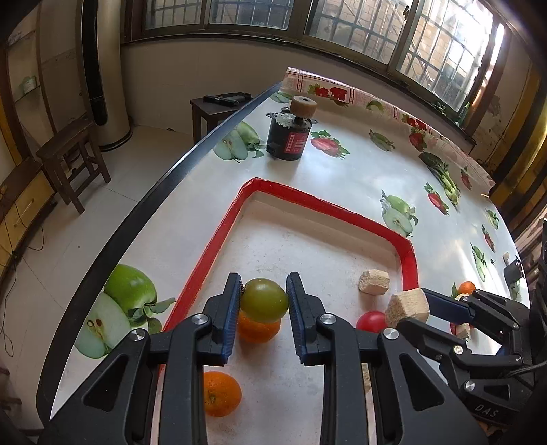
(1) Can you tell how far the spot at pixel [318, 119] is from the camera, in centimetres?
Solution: Around 41.9 centimetres.
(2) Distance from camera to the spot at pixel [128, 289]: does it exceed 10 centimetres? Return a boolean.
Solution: True
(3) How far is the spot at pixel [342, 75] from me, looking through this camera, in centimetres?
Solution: Around 95.1 centimetres.
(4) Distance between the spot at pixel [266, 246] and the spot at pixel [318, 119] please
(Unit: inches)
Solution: Around 14.0 inches.
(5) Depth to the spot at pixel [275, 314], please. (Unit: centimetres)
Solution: Around 10.9 centimetres.
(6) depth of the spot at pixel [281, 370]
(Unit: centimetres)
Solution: Around 13.7 centimetres.
